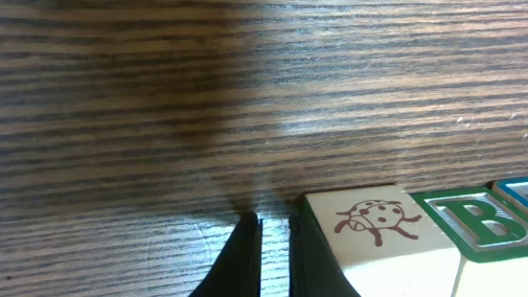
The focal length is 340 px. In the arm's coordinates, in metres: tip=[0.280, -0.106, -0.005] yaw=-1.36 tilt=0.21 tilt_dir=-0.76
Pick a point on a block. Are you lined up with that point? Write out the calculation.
Block: pixel (396, 254)
Spot straight below the gripper: (264, 215)
Error right in the picture ~ 0.027 m
Error up in the picture ~ 0.006 m, ignoring height (the point only appears below the landing spot because of the viewpoint)
Picture right, in the arm's axes = (cos(yaw), sin(yaw)) = (cos(-1.36), sin(-1.36)) = (0.209, -0.978)
Picture up, in the arm's axes = (-sin(yaw), cos(yaw)) = (0.978, 0.209)
Move = error right * picture right + error up * picture up = 0.027 * (0.209, -0.978) + 0.006 * (0.978, 0.209) = (0.012, -0.025) m
Target = tip + move = (0.280, -0.106) + (0.012, -0.025) = (0.292, -0.131) m
Distance to move = sqrt(0.012**2 + (-0.025)**2) = 0.028 m
Lined up (within 0.02 m)? 0.028 >= 0.02, so no
